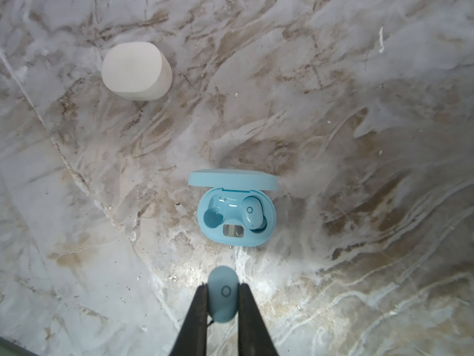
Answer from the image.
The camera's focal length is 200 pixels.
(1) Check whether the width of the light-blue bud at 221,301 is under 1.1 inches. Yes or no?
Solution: yes
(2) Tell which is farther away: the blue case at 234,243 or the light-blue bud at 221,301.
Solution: blue case
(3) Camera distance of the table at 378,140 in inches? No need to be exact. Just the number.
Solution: 6
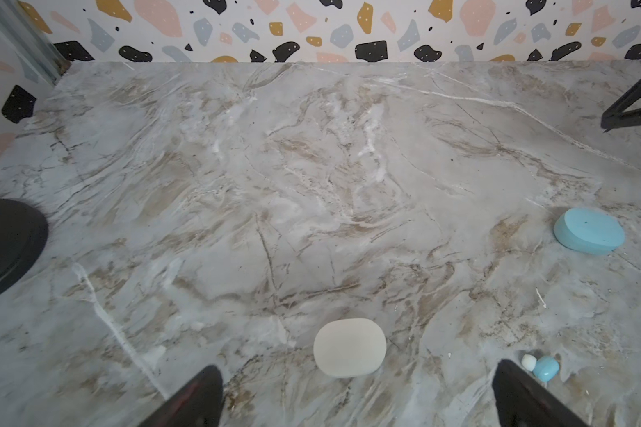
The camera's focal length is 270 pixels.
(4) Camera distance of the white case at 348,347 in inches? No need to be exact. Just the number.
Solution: 9
